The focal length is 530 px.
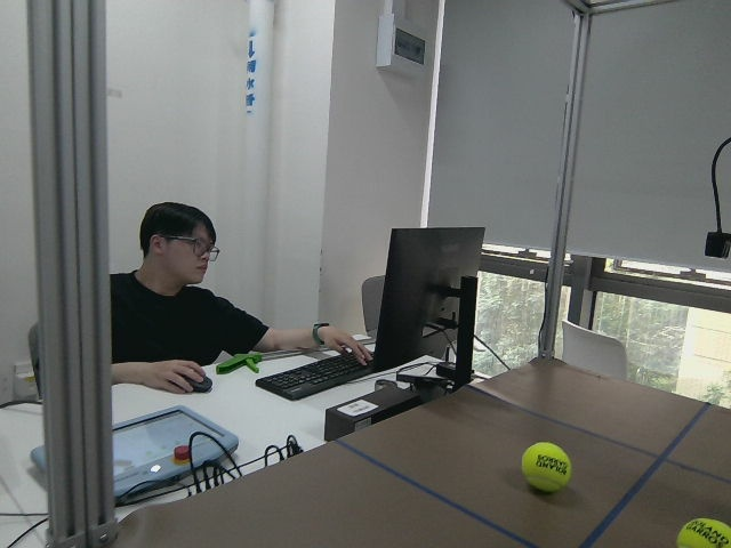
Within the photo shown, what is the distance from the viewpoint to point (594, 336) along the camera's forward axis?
2091mm

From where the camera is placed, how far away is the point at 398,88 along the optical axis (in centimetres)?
280.9

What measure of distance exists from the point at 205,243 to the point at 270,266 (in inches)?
46.41

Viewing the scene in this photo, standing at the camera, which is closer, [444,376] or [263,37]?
[444,376]

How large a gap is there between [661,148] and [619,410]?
1713 mm

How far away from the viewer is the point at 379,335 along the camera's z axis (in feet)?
3.653

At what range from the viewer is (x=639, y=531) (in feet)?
2.291

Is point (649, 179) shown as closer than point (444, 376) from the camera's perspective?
No

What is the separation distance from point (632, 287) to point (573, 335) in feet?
2.363

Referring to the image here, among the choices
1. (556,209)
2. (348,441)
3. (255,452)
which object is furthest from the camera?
(556,209)

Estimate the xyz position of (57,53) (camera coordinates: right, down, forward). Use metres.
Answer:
(-0.292, -0.212, 0.500)

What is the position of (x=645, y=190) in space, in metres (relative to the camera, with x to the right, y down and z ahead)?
(1.280, -0.394, 2.417)

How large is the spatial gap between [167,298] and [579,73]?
128.4 cm

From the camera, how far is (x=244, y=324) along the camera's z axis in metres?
1.669

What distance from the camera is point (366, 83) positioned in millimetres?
2627

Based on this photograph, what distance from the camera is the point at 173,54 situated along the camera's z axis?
8.300 ft

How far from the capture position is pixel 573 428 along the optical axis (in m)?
1.007

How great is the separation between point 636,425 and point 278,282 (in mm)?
1950

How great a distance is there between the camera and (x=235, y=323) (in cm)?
165.7

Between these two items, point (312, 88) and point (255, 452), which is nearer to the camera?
point (255, 452)

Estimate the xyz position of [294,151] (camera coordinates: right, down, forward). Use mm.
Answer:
(-348, -610, 2585)

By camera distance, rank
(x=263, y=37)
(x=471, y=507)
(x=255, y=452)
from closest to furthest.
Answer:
(x=471, y=507) < (x=255, y=452) < (x=263, y=37)

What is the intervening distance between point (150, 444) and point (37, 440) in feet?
0.775
